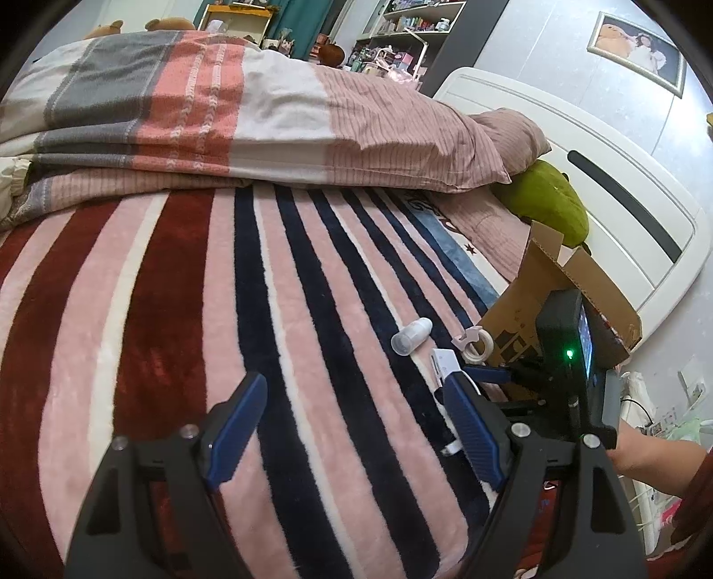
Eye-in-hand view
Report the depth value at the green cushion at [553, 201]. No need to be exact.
~0.57 m
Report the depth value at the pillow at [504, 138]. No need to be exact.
~0.52 m
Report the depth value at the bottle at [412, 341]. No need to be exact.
~0.27 m
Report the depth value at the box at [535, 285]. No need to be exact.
~0.24 m
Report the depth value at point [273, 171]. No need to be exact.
~0.39 m
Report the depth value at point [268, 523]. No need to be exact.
~0.12 m
